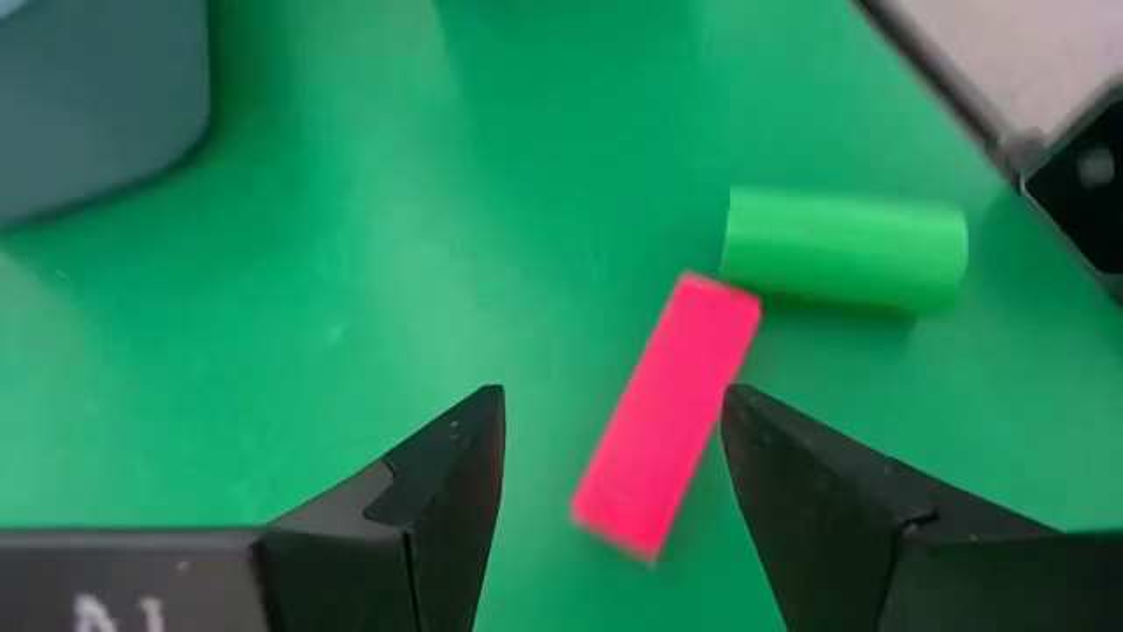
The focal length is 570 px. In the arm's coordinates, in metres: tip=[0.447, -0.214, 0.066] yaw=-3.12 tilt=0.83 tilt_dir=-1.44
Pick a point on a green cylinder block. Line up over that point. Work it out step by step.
Green cylinder block: pixel (844, 250)
Going straight down, the gripper lands at: (625, 467)
Error right in the picture ≈ 0.059 m
Error up in the picture ≈ 0.050 m
Picture right, in the arm's axes = (cos(yaw), sin(yaw)) = (cos(-3.12), sin(-3.12)) = (-1.000, -0.022)
Picture up, in the arm's axes = (-sin(yaw), cos(yaw)) = (0.022, -1.000)
Move = error right · picture right + error up · picture up = 0.059 · (-1.000, -0.022) + 0.050 · (0.022, -1.000) = (-0.058, -0.051) m
Target = tip + move = (0.447, -0.214) + (-0.058, -0.051) = (0.389, -0.265) m
Length of the move = √((-0.058)² + (-0.051)²) = 0.077 m
Lined up already (within 0.02 m)? 0.077 ≥ 0.02, so no
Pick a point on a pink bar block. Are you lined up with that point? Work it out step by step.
Pink bar block: pixel (667, 418)
Going straight down, the gripper lands at: (625, 467)
Error right in the picture ≈ 0.011 m
Error up in the picture ≈ 0.012 m
Picture right, in the arm's axes = (cos(yaw), sin(yaw)) = (cos(-3.12), sin(-3.12)) = (-1.000, -0.022)
Picture up, in the arm's axes = (-sin(yaw), cos(yaw)) = (0.022, -1.000)
Move = error right · picture right + error up · picture up = 0.011 · (-1.000, -0.022) + 0.012 · (0.022, -1.000) = (-0.011, -0.012) m
Target = tip + move = (0.447, -0.214) + (-0.011, -0.012) = (0.436, -0.226) m
Length of the move = √((-0.011)² + (-0.012)²) = 0.016 m
Lined up (within 0.02 m)? 0.016 < 0.02, so yes
